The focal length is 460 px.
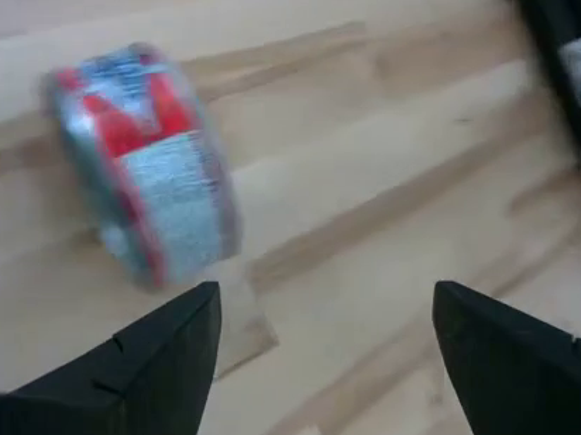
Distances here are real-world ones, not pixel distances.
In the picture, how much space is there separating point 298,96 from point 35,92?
12.7 centimetres

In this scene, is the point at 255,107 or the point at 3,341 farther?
the point at 255,107

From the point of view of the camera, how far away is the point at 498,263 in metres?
0.300

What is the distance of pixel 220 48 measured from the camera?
0.771 feet

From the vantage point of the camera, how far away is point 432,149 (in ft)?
0.945

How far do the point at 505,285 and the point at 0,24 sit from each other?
1.028 ft

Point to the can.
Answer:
(150, 158)

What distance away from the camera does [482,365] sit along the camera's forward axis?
85 mm

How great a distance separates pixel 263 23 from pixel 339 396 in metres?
0.203

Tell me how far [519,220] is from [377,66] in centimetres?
14.6

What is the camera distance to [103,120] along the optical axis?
0.128 m

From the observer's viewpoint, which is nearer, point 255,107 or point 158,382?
point 158,382

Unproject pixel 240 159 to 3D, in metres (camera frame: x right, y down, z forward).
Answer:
(-0.025, -0.029, 0.231)

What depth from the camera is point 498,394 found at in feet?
0.263

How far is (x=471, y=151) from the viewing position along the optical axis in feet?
0.996

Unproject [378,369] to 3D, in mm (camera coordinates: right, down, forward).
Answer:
(48, 84, 250)

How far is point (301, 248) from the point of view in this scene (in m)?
0.239

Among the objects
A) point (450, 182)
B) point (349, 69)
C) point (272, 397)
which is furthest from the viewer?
point (450, 182)
